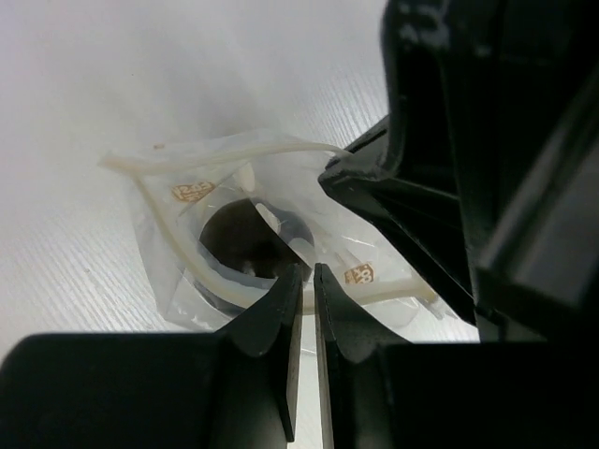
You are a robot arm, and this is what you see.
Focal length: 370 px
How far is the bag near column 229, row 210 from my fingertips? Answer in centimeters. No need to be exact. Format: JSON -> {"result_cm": 7}
